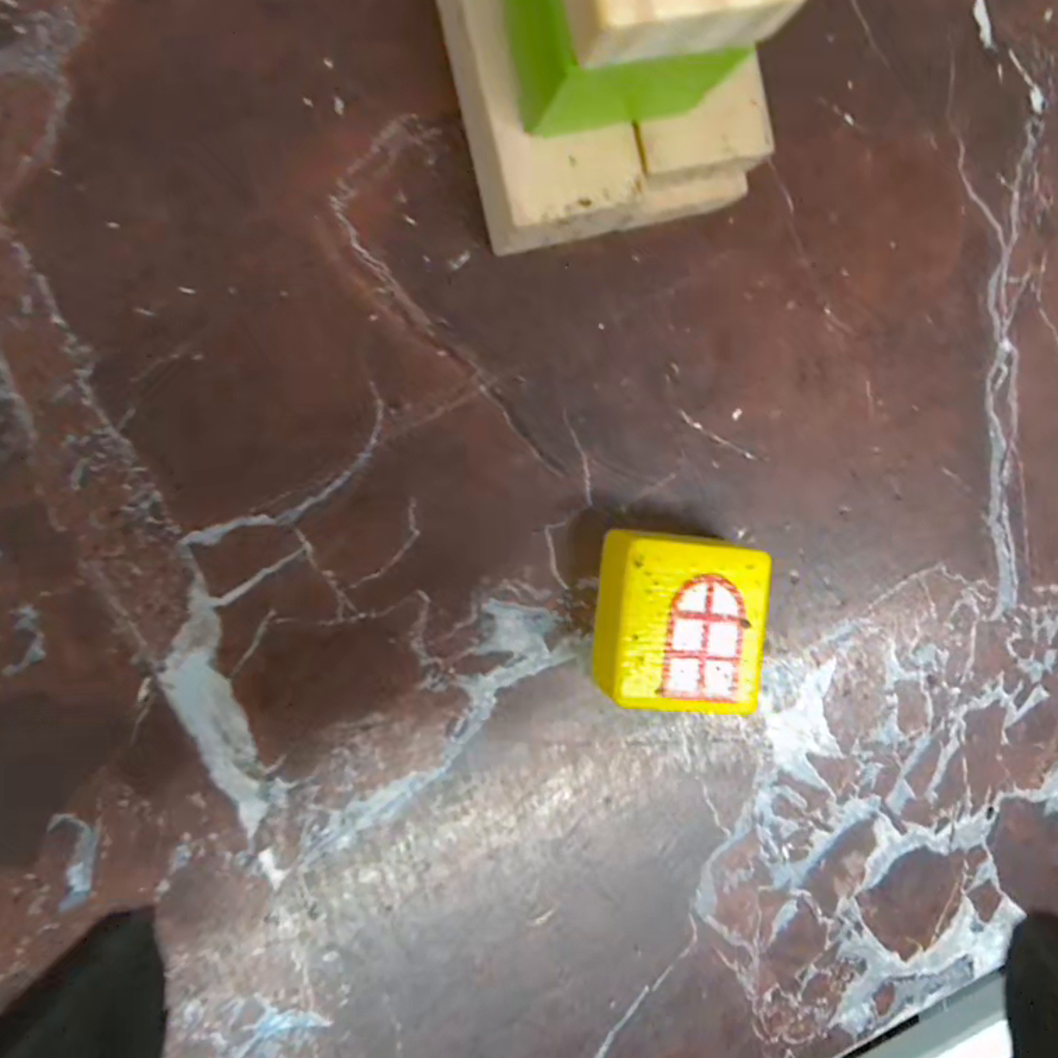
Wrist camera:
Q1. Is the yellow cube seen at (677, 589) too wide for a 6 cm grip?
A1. No

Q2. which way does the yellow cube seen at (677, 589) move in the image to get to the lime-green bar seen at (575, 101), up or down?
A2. up

